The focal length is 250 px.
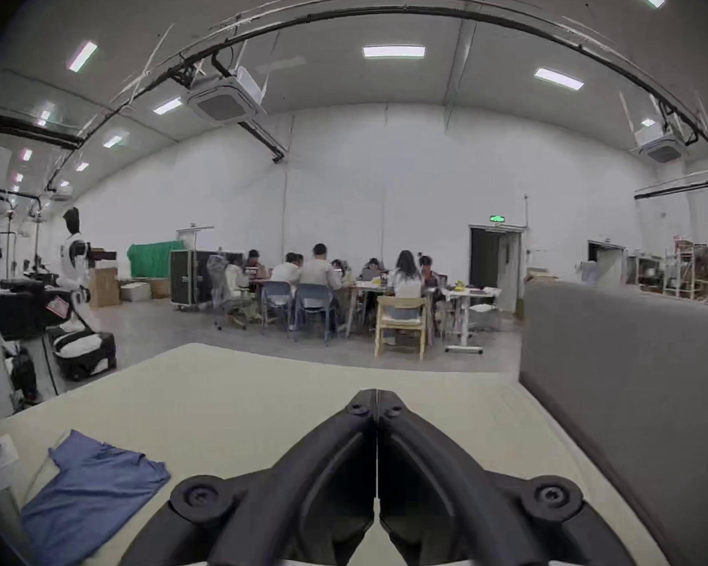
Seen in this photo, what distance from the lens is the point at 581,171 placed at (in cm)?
478.7

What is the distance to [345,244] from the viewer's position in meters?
6.08

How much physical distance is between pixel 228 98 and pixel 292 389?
3.69 metres

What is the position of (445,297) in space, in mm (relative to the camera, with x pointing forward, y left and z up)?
(3623, -1372, -221)

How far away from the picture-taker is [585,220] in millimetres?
4895

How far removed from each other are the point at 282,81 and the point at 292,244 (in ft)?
13.79

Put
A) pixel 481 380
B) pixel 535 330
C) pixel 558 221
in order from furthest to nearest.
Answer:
pixel 558 221 > pixel 481 380 > pixel 535 330

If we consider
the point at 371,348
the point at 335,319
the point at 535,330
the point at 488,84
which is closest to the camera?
the point at 535,330

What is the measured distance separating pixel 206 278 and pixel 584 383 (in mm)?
6117

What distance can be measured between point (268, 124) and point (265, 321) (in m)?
5.81

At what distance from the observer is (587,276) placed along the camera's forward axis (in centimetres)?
315.6

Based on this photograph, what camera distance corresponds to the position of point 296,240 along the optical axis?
6.30 metres

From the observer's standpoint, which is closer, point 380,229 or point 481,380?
point 481,380

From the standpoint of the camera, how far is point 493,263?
20.144 feet

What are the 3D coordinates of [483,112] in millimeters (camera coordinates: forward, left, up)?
(5237, -3361, 4646)

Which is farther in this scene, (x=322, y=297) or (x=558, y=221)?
(x=558, y=221)

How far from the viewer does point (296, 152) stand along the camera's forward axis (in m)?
6.19

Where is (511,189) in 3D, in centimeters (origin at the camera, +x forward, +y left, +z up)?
(527.7, -390.9, 239.0)

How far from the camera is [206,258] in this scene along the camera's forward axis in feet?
16.68

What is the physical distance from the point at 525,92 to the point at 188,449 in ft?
25.17

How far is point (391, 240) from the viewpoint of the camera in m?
5.88

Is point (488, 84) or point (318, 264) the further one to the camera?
point (488, 84)

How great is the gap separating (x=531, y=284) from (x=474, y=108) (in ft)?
22.26
